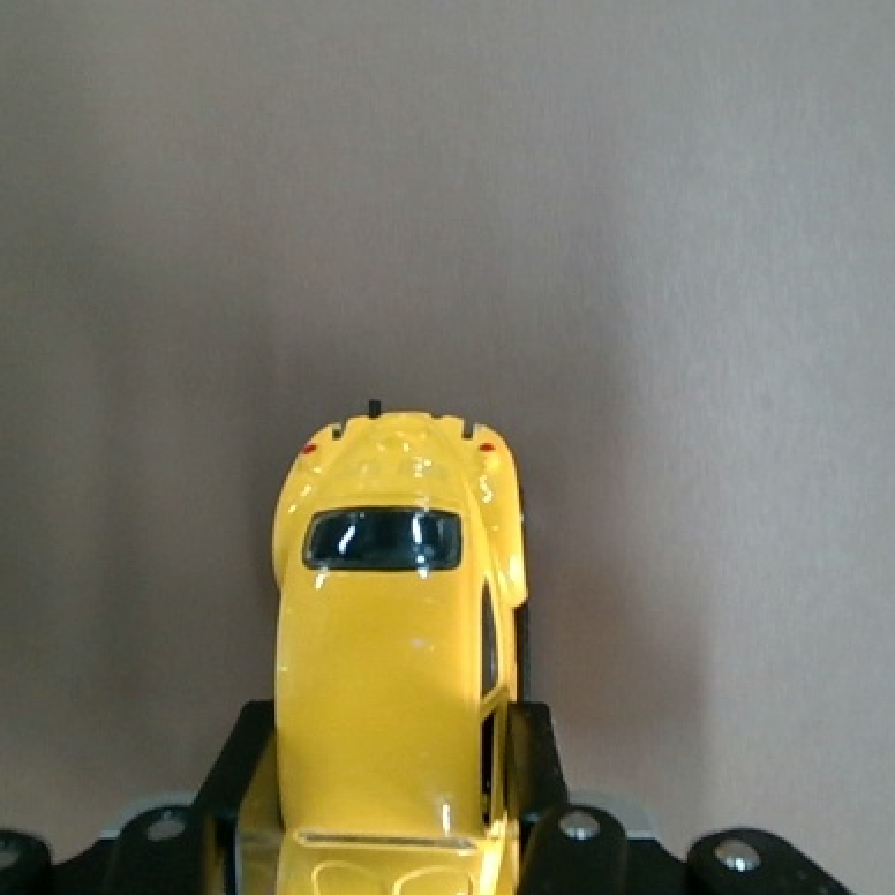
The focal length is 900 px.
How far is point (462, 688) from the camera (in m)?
0.139
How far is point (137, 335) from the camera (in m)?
0.182
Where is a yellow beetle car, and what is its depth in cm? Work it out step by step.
Location: (400, 543)
Endpoints: (275, 680), (520, 680)
Size in pixels = 520 − 275 = 245 px
Actual size ≈ 4.2 cm
Distance from the camera = focal length × actual size ÷ size in pixels = 900 × 4.2 ÷ 245 = 15.4 cm
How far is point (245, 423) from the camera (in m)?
0.180
